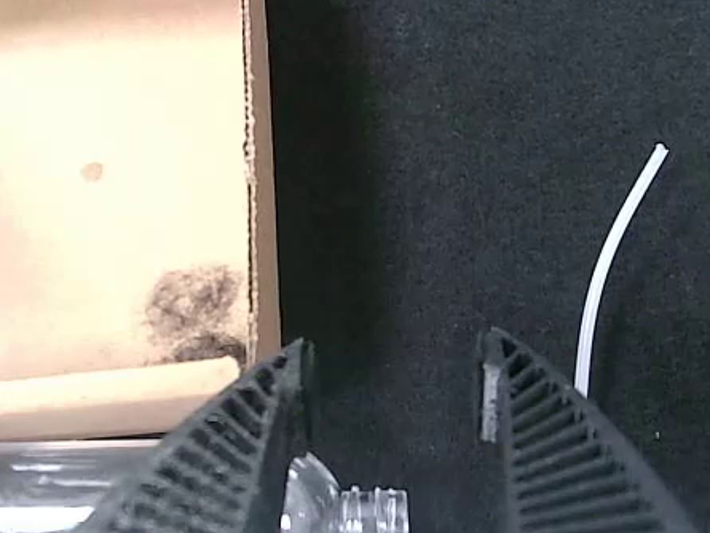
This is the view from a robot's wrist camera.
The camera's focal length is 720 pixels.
Input: Let me check the distance from the spot at (173, 230) to the spot at (402, 316). (in centimetres) Return JSON.
Output: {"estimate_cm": 7}
Input: Estimate depth: the spot at (404, 505). (in centimetres) Return JSON.
Output: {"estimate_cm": 16}
Input: Say how far the spot at (72, 276) is from the spot at (240, 27). (in centimetres) Return JSON.
Output: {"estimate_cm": 9}
